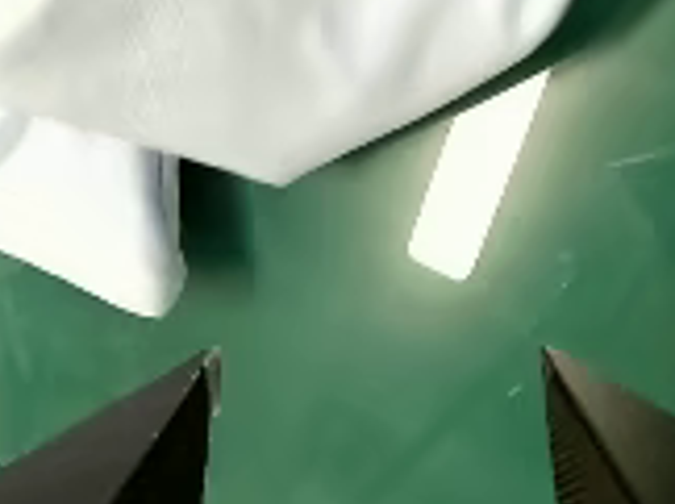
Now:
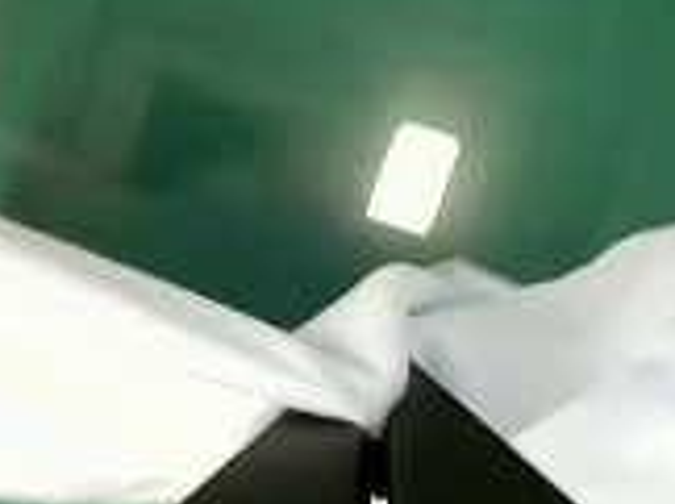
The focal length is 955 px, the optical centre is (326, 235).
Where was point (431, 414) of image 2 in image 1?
on the gripper
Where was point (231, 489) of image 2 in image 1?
on the gripper
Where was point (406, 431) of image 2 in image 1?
on the gripper
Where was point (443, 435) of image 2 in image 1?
on the gripper
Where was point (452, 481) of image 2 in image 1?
on the gripper
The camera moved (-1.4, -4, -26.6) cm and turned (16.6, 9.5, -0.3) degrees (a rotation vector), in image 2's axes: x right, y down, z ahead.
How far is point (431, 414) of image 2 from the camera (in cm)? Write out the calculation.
In image 1: it moves with the camera, so can't triangulate
Estimated depth ≈ 13.9 cm
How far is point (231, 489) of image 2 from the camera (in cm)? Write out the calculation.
In image 1: it moves with the camera, so can't triangulate
Estimated depth ≈ 11.3 cm
